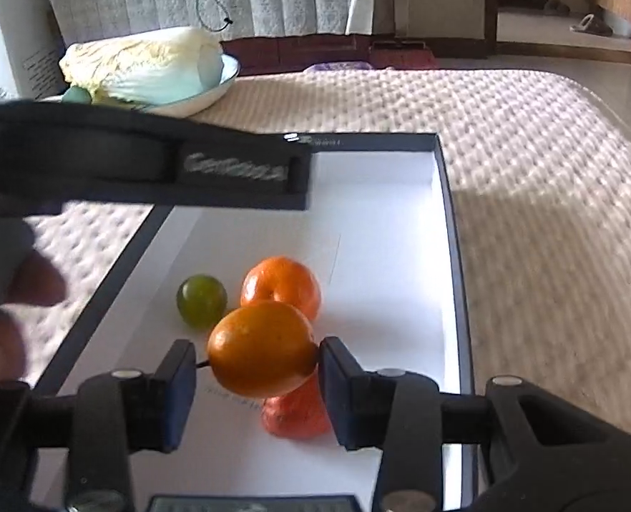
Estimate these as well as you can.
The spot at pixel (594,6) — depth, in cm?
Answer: 284.4
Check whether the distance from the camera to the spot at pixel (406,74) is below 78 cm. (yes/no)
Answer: Yes.
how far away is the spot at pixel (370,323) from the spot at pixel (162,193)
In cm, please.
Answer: 18.0
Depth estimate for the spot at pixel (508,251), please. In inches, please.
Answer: 12.6
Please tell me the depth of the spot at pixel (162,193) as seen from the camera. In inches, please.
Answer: 4.5
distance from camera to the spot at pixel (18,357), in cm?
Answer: 12.2
